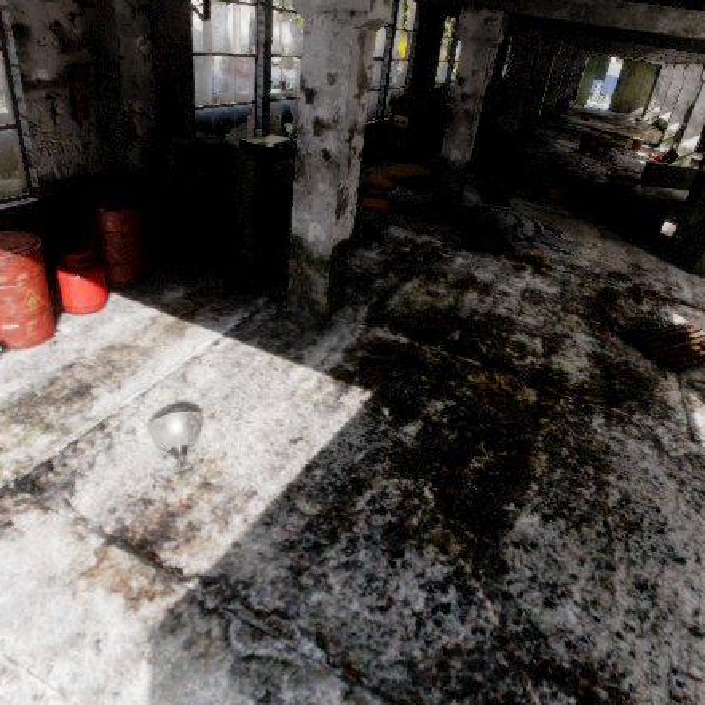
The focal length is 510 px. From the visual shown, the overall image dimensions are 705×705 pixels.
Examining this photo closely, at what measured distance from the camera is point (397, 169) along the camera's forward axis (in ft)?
33.0

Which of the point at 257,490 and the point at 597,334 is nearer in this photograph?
the point at 257,490

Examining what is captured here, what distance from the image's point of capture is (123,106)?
20.3 ft

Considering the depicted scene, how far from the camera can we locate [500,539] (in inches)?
160

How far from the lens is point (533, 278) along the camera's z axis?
27.1 feet

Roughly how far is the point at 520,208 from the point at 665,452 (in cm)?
799

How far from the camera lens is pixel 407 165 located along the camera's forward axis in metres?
10.5

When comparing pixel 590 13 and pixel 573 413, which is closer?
pixel 573 413

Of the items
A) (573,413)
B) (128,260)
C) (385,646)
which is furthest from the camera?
(128,260)

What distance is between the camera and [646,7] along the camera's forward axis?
25.3ft

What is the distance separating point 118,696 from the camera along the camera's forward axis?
10.1 ft

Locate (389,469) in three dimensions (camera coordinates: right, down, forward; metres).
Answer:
(0.34, 0.97, 4.53)

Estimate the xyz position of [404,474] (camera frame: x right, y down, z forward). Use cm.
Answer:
(46, 101, 451)

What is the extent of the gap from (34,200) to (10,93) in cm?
116

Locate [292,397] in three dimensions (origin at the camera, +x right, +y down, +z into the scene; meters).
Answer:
(-0.57, 0.41, 5.18)

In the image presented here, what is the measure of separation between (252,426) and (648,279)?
25.1 ft

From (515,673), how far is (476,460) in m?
1.73

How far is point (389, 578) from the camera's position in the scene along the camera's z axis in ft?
12.2

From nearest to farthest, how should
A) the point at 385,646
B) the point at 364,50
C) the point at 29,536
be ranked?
the point at 385,646, the point at 29,536, the point at 364,50

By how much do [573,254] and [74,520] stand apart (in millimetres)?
8822

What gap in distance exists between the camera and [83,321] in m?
5.89

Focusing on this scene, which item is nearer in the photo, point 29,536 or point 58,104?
point 29,536

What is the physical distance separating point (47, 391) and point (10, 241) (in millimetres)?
1514
